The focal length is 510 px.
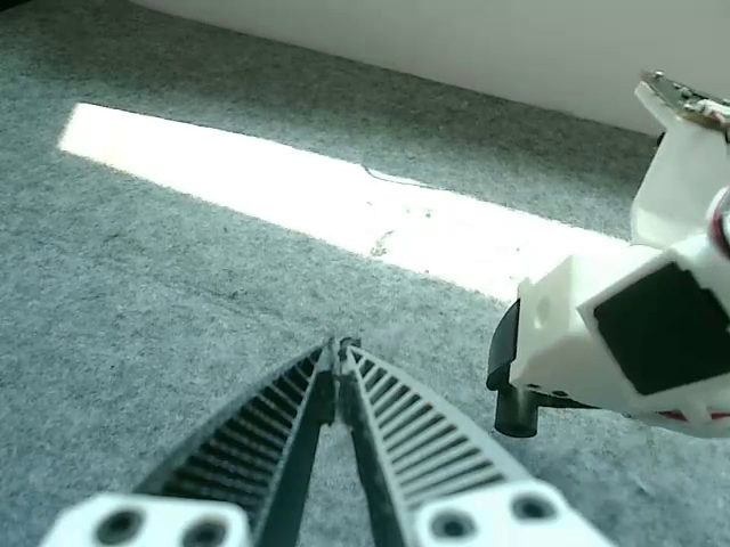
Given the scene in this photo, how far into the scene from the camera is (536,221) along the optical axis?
36.0 centimetres

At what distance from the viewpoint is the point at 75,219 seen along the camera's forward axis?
32.0 centimetres

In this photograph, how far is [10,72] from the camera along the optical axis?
1.373 feet

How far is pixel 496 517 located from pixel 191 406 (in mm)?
208

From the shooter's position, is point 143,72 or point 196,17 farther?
point 196,17

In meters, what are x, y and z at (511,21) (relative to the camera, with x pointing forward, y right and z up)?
(0.419, 0.119, 0.205)

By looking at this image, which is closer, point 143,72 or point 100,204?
point 100,204

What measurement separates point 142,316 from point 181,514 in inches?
9.01

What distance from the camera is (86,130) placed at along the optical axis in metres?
0.378

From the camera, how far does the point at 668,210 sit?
17.0cm

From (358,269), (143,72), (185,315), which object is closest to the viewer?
(185,315)

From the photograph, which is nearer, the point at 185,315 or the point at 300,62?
the point at 185,315

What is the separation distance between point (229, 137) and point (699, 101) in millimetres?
309

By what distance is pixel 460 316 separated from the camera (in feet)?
0.984

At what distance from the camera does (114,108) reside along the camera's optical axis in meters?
0.397

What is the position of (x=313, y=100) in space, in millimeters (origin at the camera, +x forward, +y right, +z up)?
(430, -43, 145)

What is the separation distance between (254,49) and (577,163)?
302 mm

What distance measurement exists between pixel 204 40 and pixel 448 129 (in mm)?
244

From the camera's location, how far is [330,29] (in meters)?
0.470

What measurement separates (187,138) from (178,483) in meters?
0.344

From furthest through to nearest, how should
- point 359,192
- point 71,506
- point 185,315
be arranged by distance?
point 359,192 → point 185,315 → point 71,506

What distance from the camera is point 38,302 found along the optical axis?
10.99 inches

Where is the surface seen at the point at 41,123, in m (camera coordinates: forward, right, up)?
(0.378, -0.237, 0.110)
